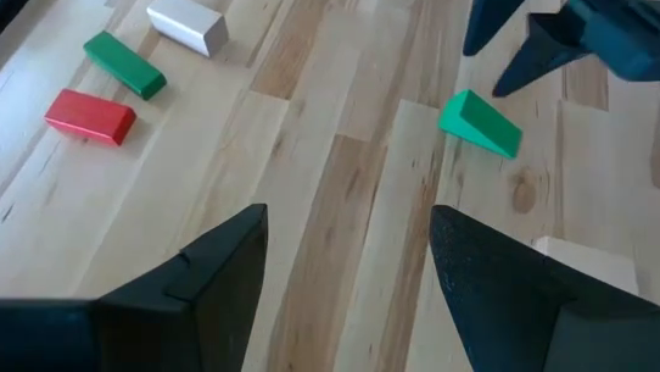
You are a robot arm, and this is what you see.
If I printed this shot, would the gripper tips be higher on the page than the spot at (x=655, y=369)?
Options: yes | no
yes
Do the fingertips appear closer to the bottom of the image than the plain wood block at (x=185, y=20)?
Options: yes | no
yes
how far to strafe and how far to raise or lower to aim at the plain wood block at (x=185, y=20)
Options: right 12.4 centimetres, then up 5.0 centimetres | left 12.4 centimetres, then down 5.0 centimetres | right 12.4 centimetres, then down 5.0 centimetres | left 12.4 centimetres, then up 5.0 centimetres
left 12.4 centimetres, then up 5.0 centimetres
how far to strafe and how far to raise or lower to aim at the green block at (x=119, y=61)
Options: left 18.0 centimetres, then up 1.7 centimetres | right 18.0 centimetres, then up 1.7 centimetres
left 18.0 centimetres, then up 1.7 centimetres
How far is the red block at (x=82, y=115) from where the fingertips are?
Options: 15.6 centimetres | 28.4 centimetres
28.4 centimetres
